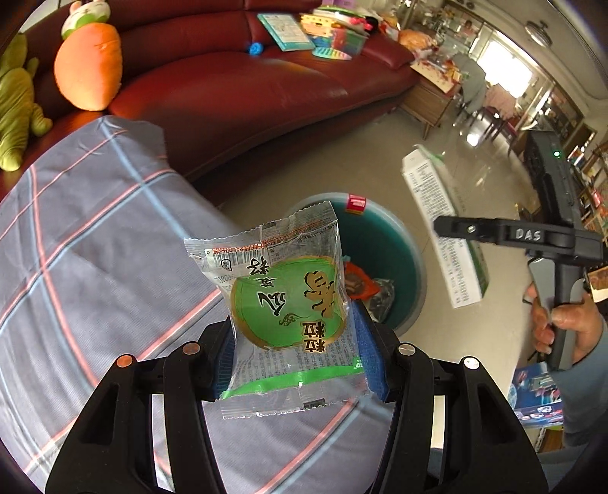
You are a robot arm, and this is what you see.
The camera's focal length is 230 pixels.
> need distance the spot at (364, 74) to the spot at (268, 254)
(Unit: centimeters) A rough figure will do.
113 cm.
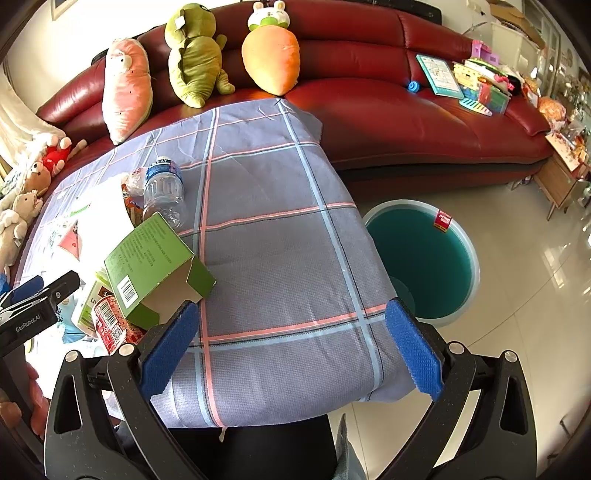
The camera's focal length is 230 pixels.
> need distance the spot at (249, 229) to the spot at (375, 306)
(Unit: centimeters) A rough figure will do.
18 cm.
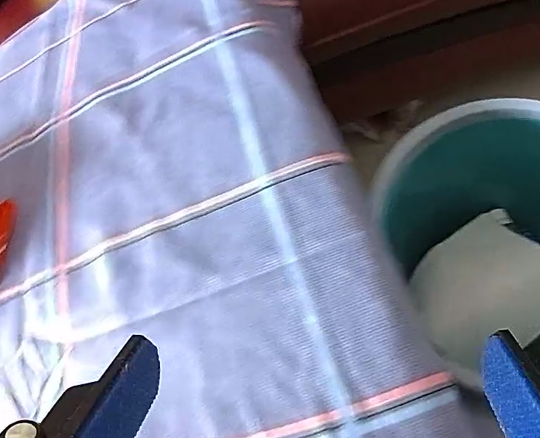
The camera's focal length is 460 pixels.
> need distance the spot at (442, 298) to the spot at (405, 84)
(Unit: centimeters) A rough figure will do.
43 cm.
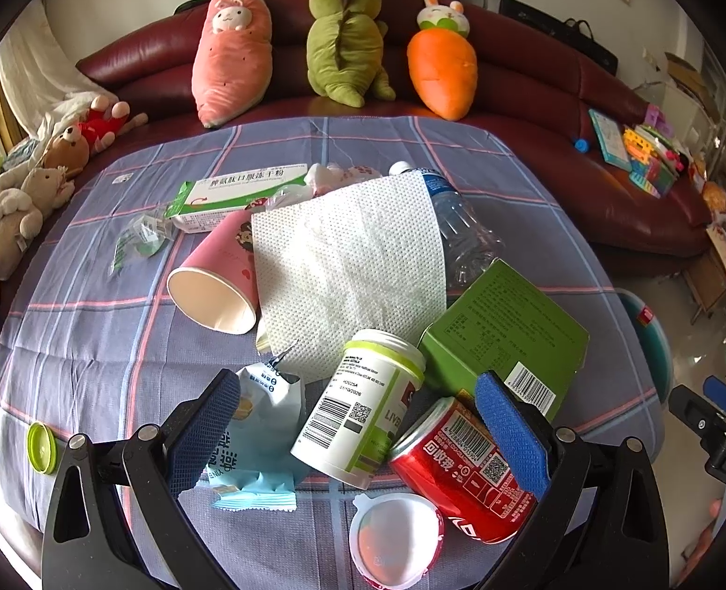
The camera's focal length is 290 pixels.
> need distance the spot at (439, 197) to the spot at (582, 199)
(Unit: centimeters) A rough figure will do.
63 cm.
